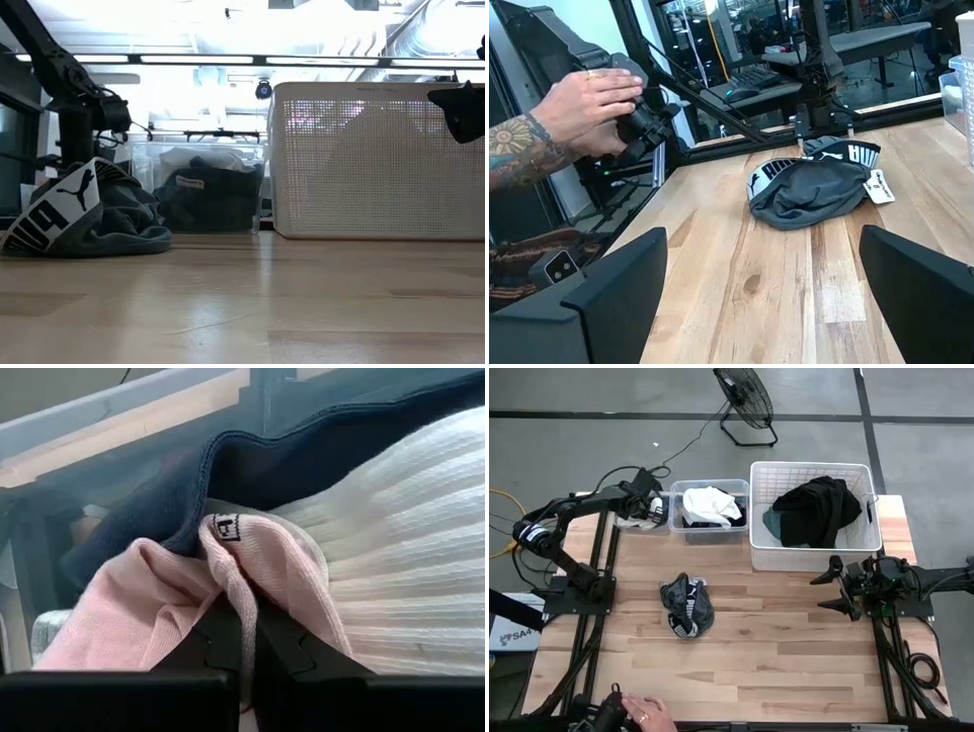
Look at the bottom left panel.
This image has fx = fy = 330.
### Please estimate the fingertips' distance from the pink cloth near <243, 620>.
~2.6 cm

